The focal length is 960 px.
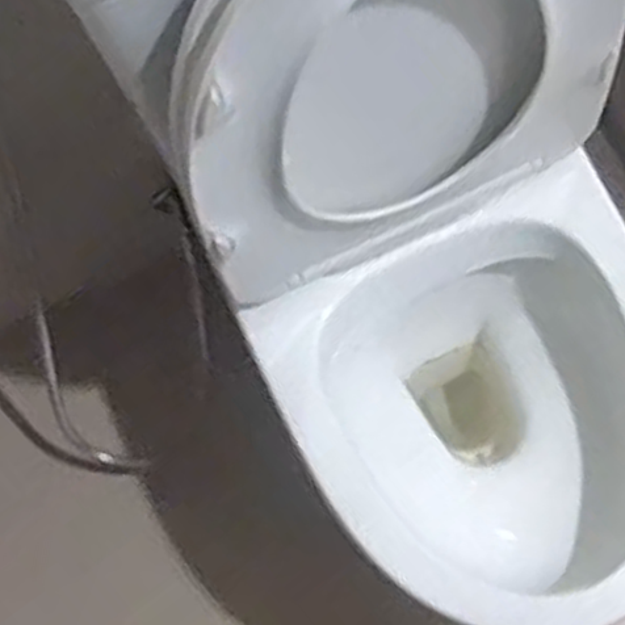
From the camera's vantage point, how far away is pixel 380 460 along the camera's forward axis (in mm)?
903

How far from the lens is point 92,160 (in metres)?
1.20

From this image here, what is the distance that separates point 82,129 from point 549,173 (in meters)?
0.56

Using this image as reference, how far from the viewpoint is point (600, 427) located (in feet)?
3.15

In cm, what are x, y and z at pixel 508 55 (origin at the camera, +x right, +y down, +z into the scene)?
(15.1, -19.4, 74.9)

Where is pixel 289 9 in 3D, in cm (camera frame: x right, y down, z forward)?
(-1.3, -18.9, 62.8)

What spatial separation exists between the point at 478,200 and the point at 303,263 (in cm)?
18.4

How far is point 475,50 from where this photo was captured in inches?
29.37

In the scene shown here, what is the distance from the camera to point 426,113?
78.0 cm

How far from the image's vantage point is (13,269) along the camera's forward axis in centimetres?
126.3

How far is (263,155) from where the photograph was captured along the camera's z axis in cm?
70.0

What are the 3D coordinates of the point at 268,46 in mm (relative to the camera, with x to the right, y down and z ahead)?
(-27, -169, 637)

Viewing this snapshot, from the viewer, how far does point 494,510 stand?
0.92 metres

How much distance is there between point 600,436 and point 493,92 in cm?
37.9

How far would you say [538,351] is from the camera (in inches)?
40.92

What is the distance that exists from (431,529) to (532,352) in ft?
0.86

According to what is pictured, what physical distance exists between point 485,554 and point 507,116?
395 mm
